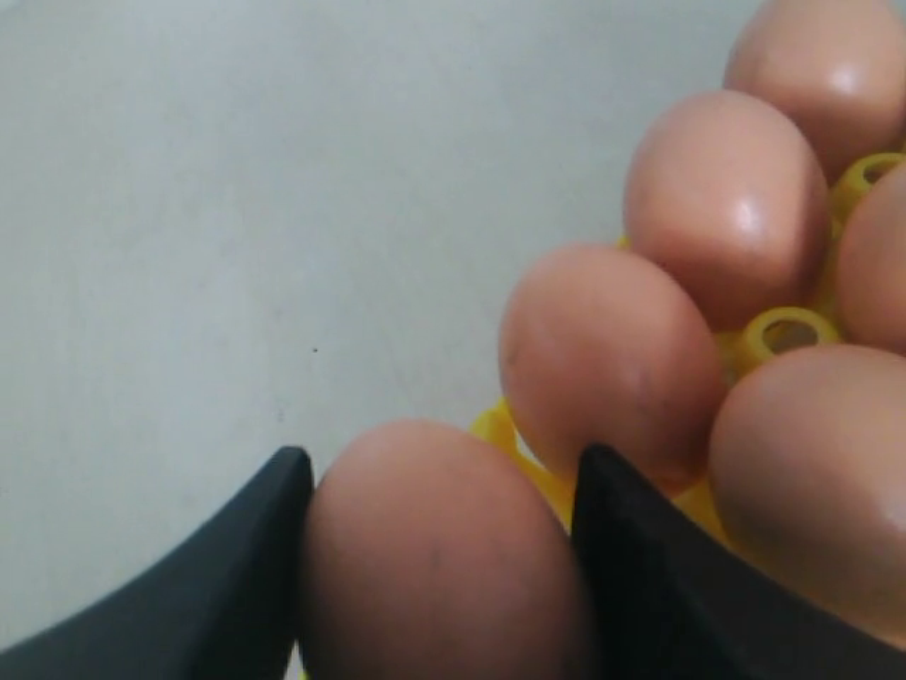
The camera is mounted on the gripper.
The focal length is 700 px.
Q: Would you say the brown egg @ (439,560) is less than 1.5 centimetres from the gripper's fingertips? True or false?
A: false
